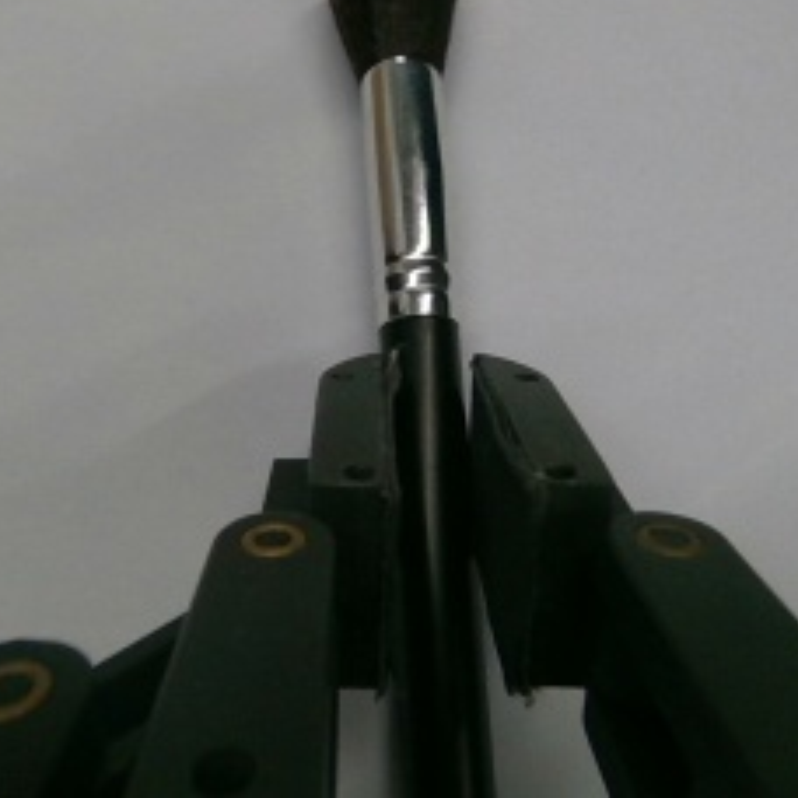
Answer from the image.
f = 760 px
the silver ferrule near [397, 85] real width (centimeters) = 1.0
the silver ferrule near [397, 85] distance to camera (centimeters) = 11.0
